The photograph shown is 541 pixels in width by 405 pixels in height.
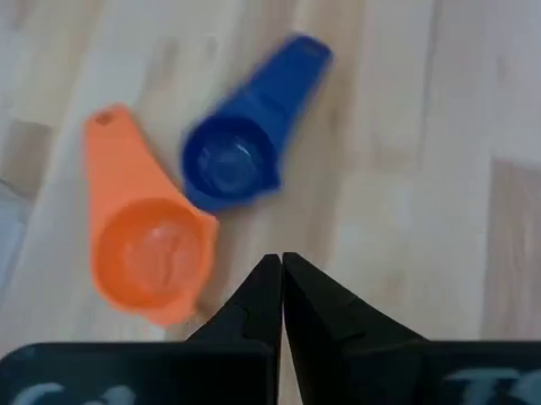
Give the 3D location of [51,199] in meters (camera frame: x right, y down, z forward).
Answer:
(-0.129, -0.002, 0.205)

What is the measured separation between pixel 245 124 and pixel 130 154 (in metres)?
0.067

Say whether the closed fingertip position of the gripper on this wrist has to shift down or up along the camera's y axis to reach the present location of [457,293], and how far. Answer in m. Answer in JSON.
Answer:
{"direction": "down", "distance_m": 0.029}

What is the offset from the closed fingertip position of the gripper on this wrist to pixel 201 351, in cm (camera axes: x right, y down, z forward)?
(-0.9, -0.6, -7.5)

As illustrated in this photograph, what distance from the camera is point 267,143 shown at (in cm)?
20.7

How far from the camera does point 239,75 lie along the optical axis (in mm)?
229

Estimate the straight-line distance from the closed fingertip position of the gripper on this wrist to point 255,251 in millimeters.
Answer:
96

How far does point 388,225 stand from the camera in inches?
8.34

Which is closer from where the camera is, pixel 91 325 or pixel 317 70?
pixel 91 325

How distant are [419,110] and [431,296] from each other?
11.0 cm

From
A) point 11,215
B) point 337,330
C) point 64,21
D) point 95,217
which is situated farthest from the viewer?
point 64,21

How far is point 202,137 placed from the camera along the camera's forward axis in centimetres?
20.7

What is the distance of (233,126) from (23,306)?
155mm

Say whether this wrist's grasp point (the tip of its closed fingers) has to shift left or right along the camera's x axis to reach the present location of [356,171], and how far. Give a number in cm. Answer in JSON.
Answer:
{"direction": "right", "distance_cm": 4.8}

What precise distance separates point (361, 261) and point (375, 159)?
0.061 m

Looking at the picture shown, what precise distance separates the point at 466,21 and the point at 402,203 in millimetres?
131

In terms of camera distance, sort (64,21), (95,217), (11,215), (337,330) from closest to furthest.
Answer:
(337,330) → (95,217) → (11,215) → (64,21)

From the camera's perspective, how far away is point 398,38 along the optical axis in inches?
9.42

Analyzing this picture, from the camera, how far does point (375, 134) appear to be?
0.735 feet

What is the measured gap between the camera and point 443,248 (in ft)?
0.690

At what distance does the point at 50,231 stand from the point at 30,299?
39 millimetres

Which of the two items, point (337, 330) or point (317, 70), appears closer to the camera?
point (337, 330)

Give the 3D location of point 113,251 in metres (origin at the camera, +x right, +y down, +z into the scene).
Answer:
(-0.083, 0.026, 0.186)

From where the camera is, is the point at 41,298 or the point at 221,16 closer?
the point at 41,298

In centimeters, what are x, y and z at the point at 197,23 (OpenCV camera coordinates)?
(-4.8, -11.8, 23.6)

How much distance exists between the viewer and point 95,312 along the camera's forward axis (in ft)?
0.634

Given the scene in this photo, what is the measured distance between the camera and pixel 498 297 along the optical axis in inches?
8.09
